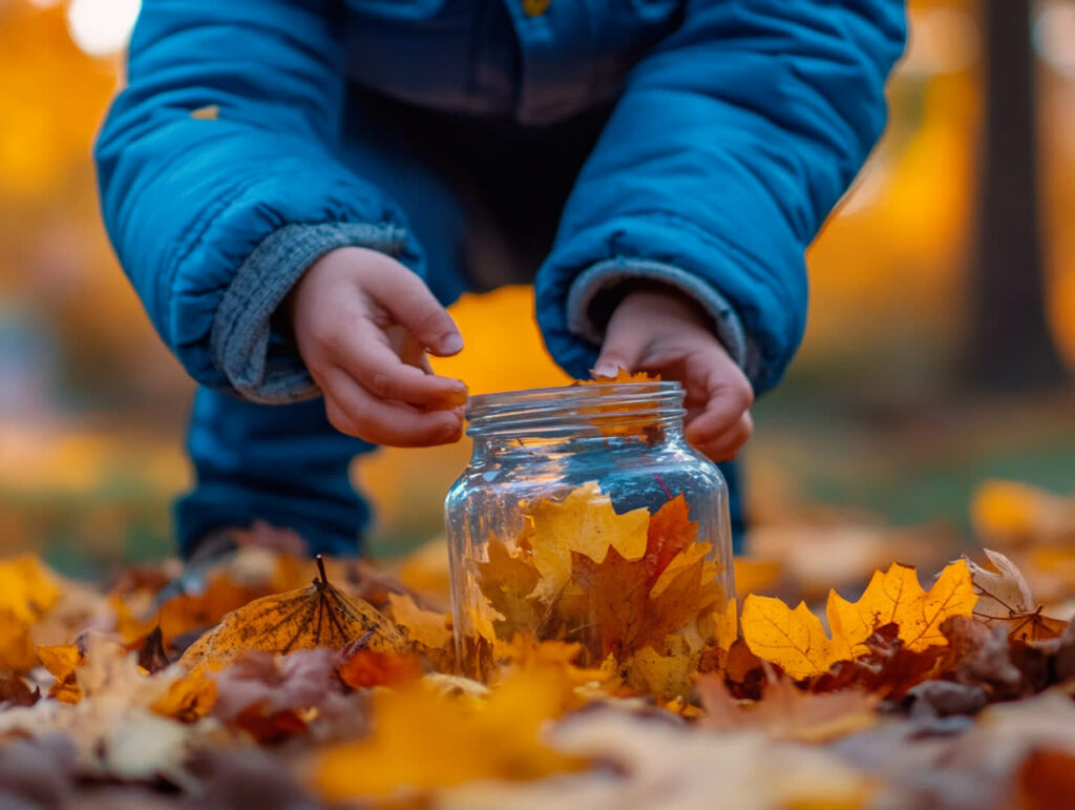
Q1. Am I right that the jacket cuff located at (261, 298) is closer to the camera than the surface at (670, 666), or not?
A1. no

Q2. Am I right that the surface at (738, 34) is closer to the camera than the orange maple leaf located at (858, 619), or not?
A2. no

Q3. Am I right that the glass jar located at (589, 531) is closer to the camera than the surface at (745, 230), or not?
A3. yes

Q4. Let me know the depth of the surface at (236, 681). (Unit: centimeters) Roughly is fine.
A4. 57

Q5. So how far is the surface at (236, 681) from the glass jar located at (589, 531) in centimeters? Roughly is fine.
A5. 14

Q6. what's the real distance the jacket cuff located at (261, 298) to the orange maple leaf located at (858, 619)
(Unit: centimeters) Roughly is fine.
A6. 31

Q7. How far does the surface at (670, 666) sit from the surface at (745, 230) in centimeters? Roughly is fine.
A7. 29

